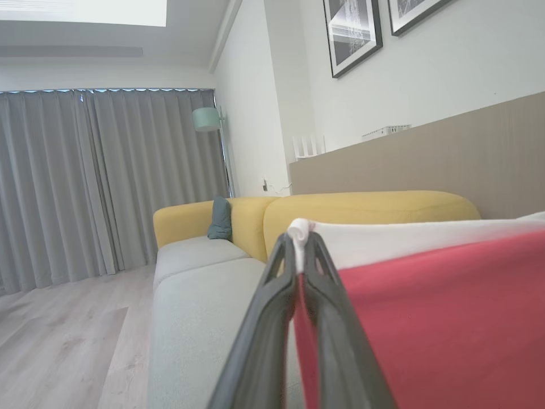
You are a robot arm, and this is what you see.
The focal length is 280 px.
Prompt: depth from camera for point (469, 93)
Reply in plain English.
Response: 0.97 meters from the camera.

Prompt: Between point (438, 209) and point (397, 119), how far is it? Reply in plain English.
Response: About 0.82 meters.

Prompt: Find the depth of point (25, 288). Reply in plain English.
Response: Roughly 3.05 meters from the viewpoint.

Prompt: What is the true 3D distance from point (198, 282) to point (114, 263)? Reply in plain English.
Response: Approximately 2.56 meters.

